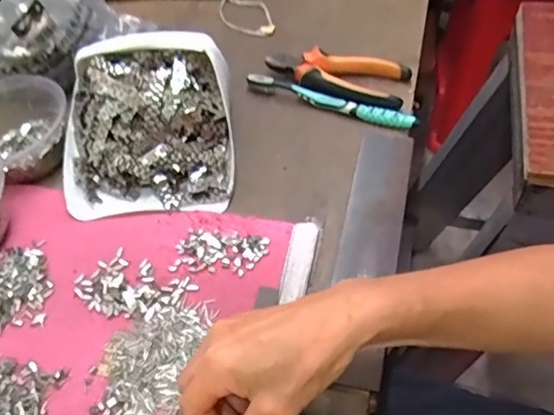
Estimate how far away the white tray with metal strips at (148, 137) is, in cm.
50.0
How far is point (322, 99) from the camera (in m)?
0.55
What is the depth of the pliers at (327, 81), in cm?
57.6
